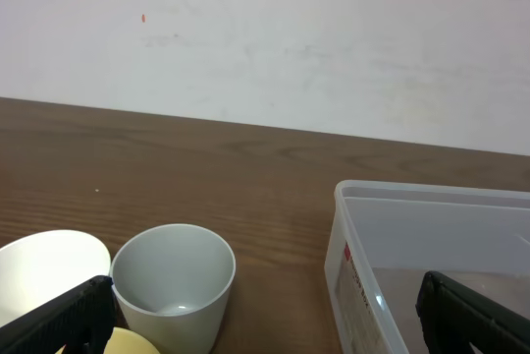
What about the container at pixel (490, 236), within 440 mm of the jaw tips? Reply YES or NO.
YES
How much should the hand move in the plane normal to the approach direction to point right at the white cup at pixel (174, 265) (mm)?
66 mm left, then 98 mm down
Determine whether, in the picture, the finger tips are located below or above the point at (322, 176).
Below
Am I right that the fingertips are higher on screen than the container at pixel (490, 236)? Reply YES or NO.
NO
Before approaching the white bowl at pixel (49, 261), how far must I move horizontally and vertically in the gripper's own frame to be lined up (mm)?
145 mm left, then 76 mm down
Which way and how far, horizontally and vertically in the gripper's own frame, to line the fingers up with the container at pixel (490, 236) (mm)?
245 mm right, then 132 mm down
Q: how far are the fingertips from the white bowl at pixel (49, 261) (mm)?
Around 191 mm
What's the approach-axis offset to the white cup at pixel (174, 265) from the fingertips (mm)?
Around 121 mm
